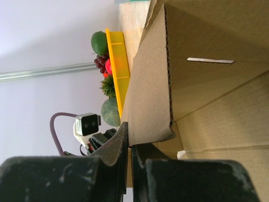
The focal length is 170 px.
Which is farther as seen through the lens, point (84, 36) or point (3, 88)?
point (3, 88)

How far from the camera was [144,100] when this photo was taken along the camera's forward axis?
0.090 metres

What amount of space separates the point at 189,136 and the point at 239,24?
173mm

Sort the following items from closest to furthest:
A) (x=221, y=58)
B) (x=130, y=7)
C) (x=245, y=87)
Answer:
(x=221, y=58) < (x=245, y=87) < (x=130, y=7)

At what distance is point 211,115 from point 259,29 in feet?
0.339

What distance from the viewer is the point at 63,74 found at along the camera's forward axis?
877mm

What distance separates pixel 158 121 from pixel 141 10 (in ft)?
1.141

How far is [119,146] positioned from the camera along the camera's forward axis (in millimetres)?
89

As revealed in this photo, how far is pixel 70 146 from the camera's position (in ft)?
2.487

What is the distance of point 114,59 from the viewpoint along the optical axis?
1.894ft

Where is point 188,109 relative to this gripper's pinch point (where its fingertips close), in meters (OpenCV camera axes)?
(0.071, -0.011, 0.055)

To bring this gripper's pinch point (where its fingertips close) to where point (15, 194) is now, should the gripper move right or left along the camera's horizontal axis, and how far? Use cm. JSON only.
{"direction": "left", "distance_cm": 1.8}

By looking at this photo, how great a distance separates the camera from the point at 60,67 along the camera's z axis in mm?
864

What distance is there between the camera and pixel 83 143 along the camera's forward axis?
324 mm

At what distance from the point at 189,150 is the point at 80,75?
0.778 metres

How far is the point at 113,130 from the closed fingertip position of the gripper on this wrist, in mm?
198

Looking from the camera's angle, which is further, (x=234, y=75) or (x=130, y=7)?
(x=130, y=7)

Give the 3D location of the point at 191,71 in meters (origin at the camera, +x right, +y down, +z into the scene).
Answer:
(0.041, -0.022, 0.118)

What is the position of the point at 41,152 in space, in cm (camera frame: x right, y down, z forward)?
(-42.0, 22.6, 73.6)

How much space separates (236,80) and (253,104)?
0.022m

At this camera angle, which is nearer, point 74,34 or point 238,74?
point 238,74

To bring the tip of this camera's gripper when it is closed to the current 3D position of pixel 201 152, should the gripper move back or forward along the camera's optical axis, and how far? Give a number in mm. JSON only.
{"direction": "forward", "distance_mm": 55}

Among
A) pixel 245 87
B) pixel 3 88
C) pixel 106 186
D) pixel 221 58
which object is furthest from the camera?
pixel 3 88

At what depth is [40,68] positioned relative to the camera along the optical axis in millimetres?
845

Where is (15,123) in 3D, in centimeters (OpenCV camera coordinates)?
(-56.3, 10.1, 76.6)

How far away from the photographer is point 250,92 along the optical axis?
0.420ft
